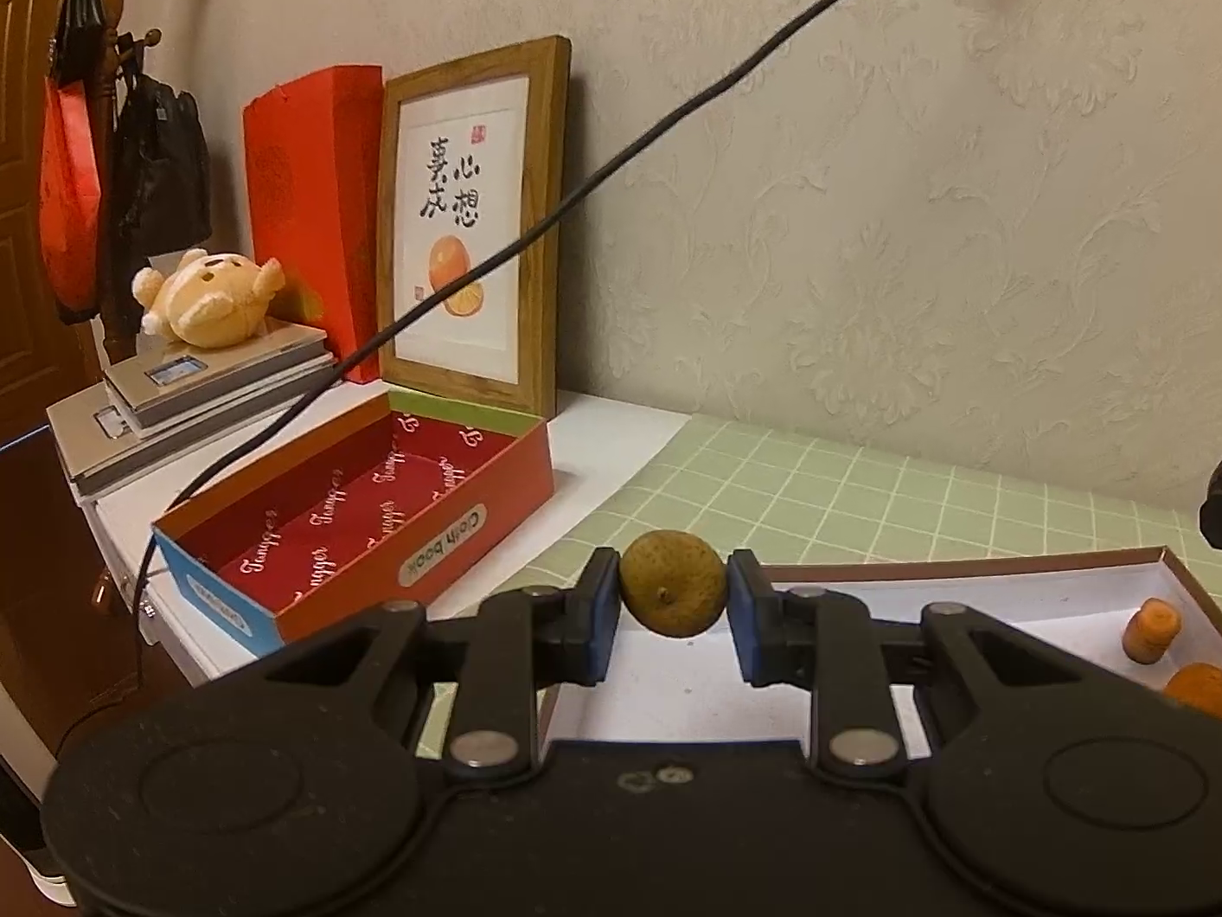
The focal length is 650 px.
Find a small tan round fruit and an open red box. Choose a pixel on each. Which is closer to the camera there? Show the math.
Small tan round fruit: pixel (672, 581), depth ≈ 14.0 cm
Open red box: pixel (381, 509), depth ≈ 44.7 cm
Compare the depths: 14.0 < 44.7
Closer to the camera: small tan round fruit
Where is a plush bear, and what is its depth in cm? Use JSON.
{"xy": [207, 300], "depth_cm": 57.8}
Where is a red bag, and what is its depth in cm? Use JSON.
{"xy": [316, 206], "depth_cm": 62.4}
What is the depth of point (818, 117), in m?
0.45
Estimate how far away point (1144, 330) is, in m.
0.39
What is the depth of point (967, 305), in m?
0.45
